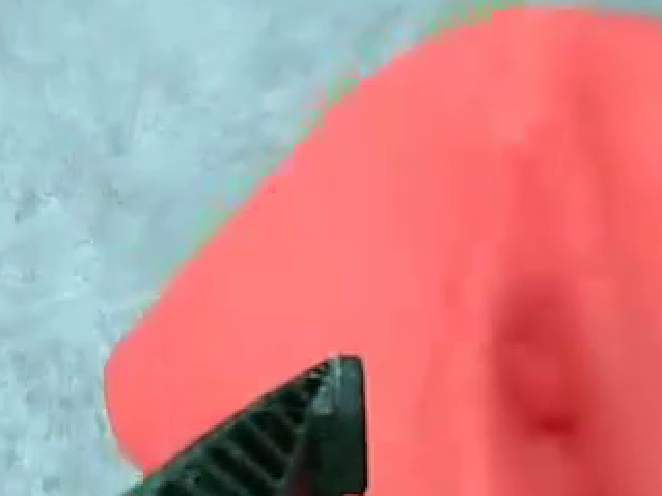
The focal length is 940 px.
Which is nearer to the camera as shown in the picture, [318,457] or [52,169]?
[318,457]

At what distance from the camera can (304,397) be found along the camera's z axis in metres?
0.12

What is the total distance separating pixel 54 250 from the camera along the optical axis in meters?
0.24

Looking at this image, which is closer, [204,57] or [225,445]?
[225,445]

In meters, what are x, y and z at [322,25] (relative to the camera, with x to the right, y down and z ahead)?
(-0.002, -0.054, 0.229)

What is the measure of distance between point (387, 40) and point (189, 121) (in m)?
0.05

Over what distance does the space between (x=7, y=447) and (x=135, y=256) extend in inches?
2.21

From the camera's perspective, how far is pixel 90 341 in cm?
23.5

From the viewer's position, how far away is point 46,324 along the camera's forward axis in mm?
238

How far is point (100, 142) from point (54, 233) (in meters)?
0.03

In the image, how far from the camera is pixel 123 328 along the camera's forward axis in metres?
0.23

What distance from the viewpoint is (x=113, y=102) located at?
0.775ft

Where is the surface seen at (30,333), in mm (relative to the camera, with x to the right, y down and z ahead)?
(-73, 21, 238)

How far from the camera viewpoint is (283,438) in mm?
117

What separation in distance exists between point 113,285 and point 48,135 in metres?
0.04

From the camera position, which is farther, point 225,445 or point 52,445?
point 52,445

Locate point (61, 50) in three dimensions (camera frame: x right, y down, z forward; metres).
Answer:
(-0.066, -0.049, 0.239)

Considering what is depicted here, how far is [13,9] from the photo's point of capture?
0.24m

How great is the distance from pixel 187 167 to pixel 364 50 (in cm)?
5.1

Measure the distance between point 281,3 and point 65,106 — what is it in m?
0.06

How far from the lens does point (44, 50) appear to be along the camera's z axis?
0.786 feet
